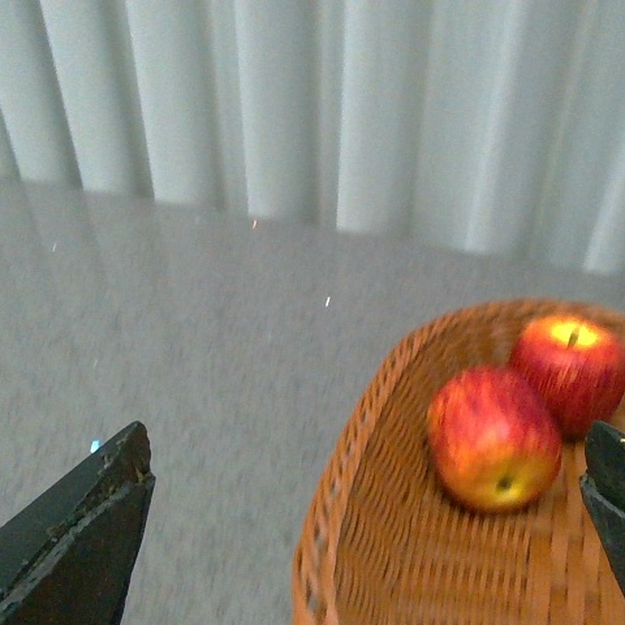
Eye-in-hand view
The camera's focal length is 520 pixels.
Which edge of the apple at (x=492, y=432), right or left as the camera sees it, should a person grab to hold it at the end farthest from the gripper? right
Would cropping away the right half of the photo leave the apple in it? no
